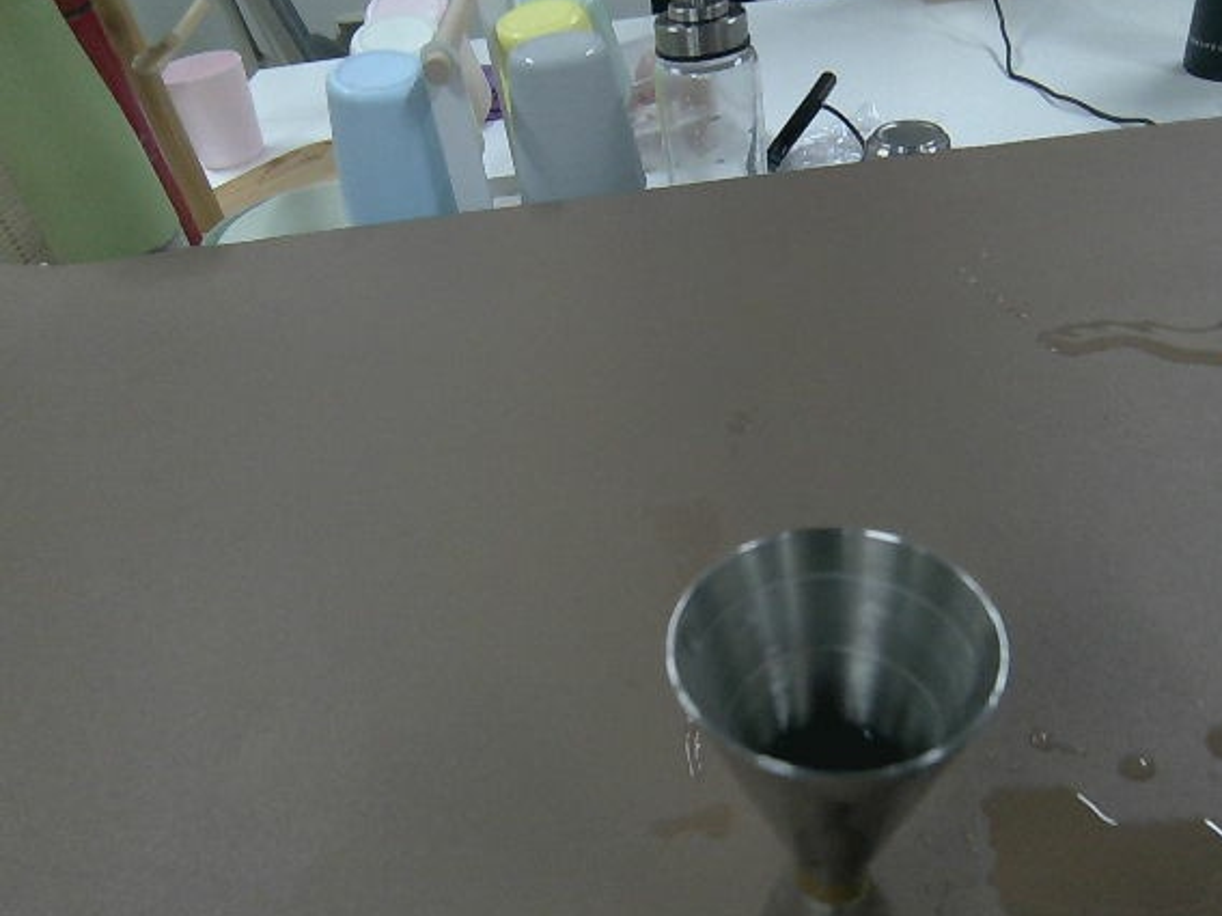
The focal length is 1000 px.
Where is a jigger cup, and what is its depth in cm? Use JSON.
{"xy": [835, 656], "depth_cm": 16.7}
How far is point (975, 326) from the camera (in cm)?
39.7
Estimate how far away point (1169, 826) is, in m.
0.236
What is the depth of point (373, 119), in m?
0.527
